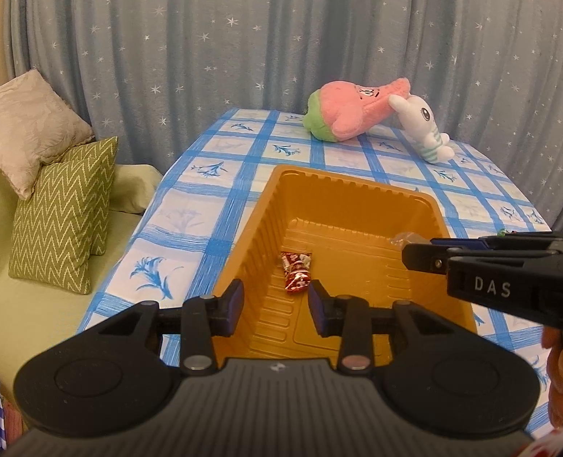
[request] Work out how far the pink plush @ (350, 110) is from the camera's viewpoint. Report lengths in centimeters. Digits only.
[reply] 48.6
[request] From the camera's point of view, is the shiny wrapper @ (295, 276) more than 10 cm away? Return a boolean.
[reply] True
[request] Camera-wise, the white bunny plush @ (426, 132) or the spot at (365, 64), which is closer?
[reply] white bunny plush @ (426, 132)
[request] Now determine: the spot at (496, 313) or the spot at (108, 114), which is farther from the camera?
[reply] spot at (108, 114)
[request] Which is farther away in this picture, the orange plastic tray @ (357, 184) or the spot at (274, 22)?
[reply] spot at (274, 22)
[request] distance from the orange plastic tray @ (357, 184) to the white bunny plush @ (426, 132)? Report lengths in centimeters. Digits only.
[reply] 30.5
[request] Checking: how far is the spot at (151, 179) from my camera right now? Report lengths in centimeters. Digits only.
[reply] 80.9
